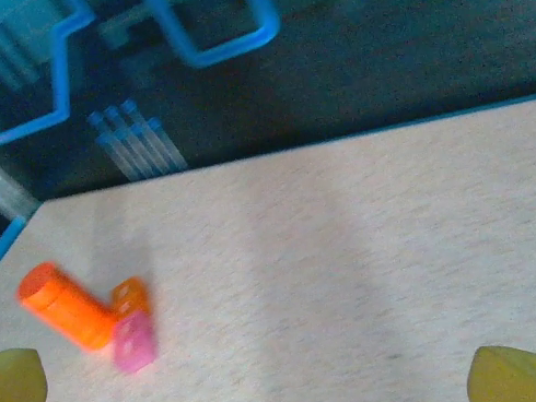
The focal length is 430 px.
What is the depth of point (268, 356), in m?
0.385
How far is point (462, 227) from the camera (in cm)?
38.0
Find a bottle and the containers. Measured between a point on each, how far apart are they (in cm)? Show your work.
Bottle: at (67, 305), depth ≈ 45.0 cm
Containers: at (132, 335), depth ≈ 44.9 cm
Difference in the image plane ≈ 7.7 cm
Depth difference = 45.0 - 44.9 = 0.1 cm
Total distance = √(difference in the image plane² + depth difference²) = √(7.7² + 0.1²) = 7.7 cm
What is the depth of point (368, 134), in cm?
52.9
